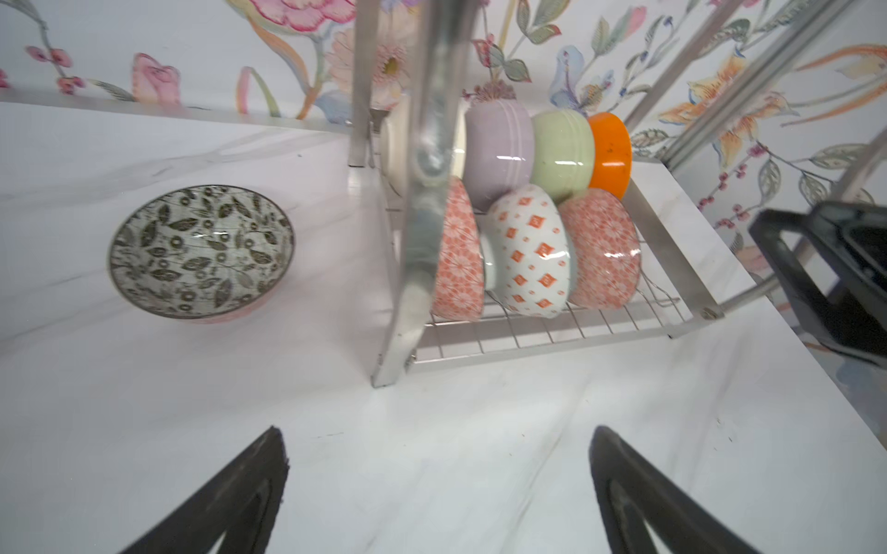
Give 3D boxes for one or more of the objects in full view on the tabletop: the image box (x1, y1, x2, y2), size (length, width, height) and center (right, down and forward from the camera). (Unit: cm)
leaf patterned bowl: [108, 185, 295, 322]; [11.7, 9.4, 5.2]; [-19.4, -1.6, 26.3] cm

